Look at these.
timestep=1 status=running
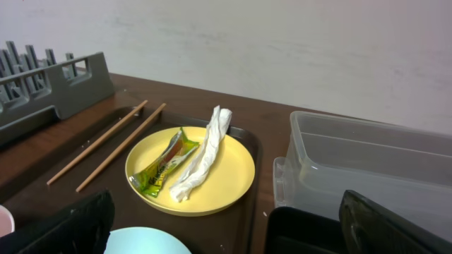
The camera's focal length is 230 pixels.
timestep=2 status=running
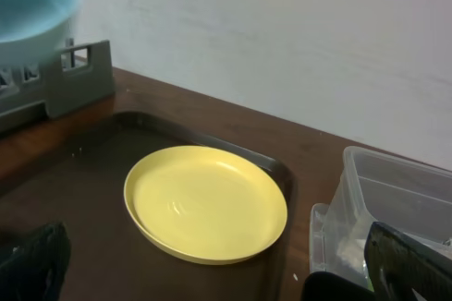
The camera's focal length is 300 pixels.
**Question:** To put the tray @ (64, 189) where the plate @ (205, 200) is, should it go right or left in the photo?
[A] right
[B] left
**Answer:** [A]

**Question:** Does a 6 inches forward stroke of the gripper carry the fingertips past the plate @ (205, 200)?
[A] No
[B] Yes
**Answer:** [A]

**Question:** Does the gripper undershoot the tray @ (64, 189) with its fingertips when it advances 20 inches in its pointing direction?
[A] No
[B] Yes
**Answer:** [A]

